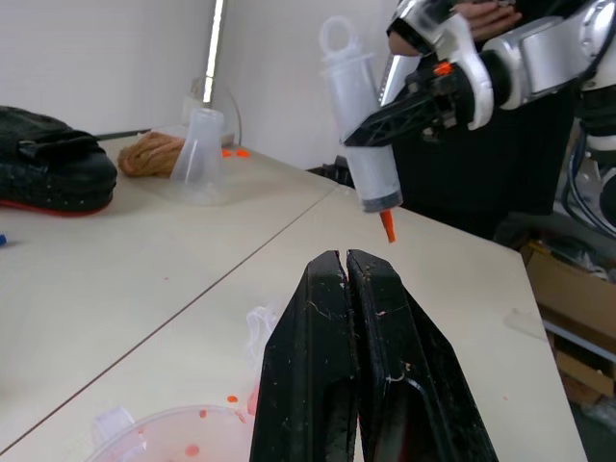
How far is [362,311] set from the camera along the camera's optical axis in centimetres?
7.0

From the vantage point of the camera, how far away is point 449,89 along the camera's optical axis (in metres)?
0.27

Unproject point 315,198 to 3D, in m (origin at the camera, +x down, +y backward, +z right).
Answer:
(-0.065, -0.709, 0.018)

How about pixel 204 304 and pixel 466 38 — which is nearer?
pixel 466 38

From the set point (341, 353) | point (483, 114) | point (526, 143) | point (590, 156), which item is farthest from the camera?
point (526, 143)

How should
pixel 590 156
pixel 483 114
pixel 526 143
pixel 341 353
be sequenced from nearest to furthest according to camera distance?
1. pixel 341 353
2. pixel 483 114
3. pixel 590 156
4. pixel 526 143

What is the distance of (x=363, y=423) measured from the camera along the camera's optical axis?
64 millimetres

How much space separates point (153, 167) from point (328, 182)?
0.37m

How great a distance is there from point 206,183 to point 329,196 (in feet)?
0.89

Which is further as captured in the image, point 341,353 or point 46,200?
point 46,200

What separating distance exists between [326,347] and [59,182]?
17.74 inches

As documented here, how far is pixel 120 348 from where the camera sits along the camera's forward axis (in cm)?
29.4

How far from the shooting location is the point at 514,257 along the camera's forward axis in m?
0.75

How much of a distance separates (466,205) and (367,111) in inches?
25.22

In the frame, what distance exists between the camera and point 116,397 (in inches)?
10.18

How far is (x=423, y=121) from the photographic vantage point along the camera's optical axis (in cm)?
27.9

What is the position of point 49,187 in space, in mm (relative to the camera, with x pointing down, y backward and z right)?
(-51, -408, -278)

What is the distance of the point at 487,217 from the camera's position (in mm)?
857

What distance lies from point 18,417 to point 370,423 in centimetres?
26.3

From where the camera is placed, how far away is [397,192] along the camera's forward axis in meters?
0.30

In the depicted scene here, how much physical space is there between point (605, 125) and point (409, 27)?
182mm

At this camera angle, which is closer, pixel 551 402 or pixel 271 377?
pixel 271 377

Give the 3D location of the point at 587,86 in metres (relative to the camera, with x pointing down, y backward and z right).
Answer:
(-0.117, -0.295, 0.223)
